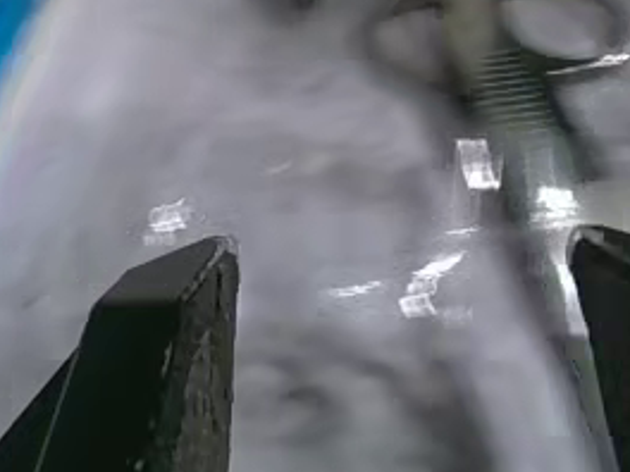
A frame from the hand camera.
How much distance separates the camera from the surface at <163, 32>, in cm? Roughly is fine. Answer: ~15cm
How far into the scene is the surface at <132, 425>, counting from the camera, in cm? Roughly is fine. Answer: ~7cm
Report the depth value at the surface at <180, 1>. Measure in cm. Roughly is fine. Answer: ~15cm
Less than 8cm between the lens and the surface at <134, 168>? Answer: no
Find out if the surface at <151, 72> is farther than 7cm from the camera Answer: yes
